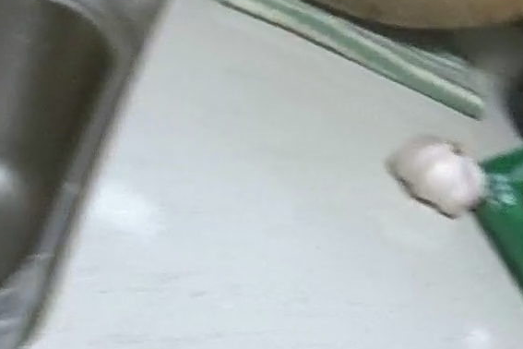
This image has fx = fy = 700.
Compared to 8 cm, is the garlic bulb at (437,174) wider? No.
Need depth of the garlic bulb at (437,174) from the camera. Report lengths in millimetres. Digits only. 396
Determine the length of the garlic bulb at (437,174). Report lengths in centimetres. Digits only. 5.7
